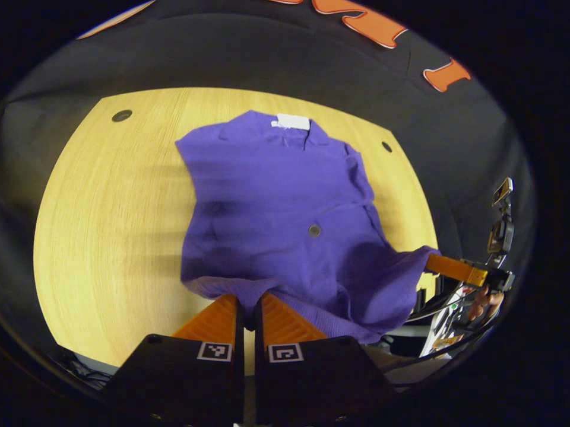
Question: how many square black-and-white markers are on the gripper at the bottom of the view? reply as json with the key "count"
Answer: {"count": 2}

Question: how far is it point (179, 306) to point (139, 189)
Answer in millimetres. Tell me briefly.
Answer: Around 239mm, point to point.

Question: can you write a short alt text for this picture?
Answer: wide-angle view of orange gripper fingers at the edge of a purple garment spread on a light wood surface.

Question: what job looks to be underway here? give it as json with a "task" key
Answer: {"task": "handling or folding a piece of clothing"}

Question: What's the z-distance of point (139, 189) from the camera? Answer in millimetres. Tell me briefly.
Answer: About 261mm.

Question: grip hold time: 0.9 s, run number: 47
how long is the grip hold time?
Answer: 0.9 s

Question: distance between the wooden bench at (107, 237) and the garment at (279, 219)? Answer in millimetres. Tell me briefly.
Answer: ~308mm

